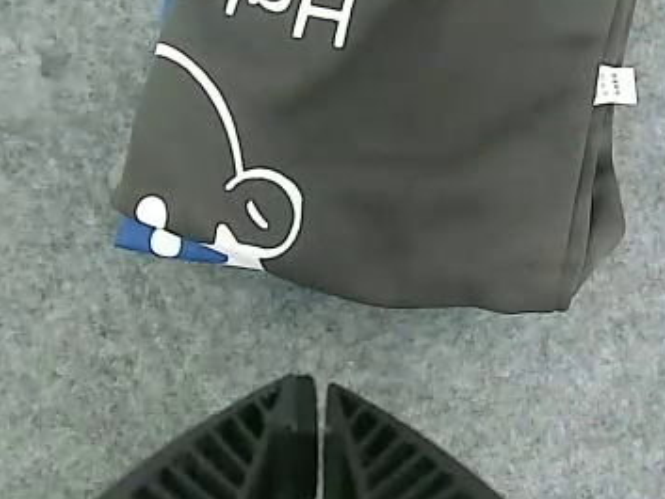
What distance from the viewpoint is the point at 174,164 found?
0.262 meters

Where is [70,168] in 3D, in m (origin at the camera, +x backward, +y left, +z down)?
(-0.289, 0.087, -0.027)

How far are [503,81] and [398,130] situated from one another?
36 mm

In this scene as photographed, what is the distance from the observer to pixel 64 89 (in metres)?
0.291

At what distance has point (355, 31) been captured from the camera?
0.265 m

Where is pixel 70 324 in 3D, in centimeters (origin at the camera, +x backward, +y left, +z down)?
(-28.5, 8.6, 2.5)

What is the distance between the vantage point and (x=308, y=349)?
0.295 meters

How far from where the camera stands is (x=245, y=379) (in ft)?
0.954

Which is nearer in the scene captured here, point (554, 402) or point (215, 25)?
point (215, 25)

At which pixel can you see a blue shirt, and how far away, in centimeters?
[179, 241], 28.0 centimeters

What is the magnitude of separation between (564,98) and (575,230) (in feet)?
0.136

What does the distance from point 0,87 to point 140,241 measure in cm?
6.9

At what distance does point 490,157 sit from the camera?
0.854 feet

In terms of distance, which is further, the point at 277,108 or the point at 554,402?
the point at 554,402

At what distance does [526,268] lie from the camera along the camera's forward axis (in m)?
0.255

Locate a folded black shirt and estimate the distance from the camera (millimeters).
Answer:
[396,95], 264 millimeters

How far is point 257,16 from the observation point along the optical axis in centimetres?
26.5

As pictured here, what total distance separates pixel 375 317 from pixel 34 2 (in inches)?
6.17
